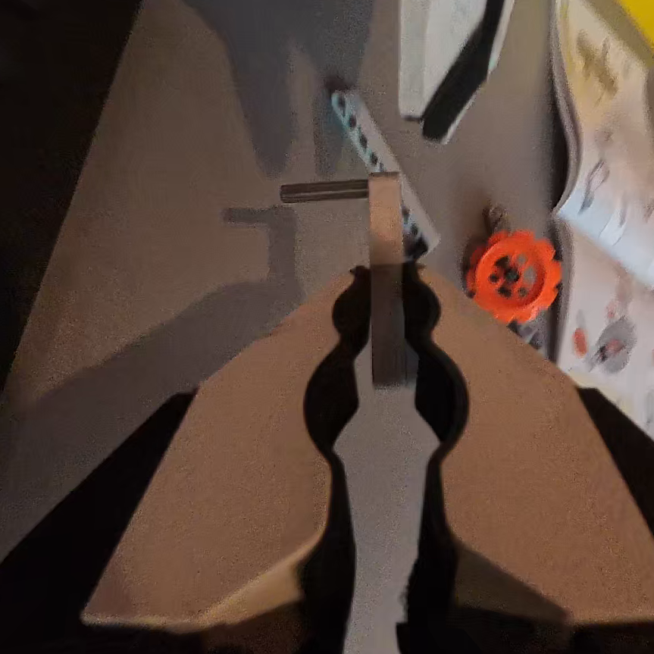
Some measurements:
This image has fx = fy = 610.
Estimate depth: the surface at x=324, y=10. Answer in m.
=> 0.243 metres
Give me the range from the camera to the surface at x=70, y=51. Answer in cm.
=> 15.8 centimetres
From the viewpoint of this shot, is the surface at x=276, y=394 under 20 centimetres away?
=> yes
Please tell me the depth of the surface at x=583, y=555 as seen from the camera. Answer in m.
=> 0.067 metres
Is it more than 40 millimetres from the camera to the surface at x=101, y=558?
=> yes
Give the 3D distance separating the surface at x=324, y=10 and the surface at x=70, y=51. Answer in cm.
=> 12.1 centimetres
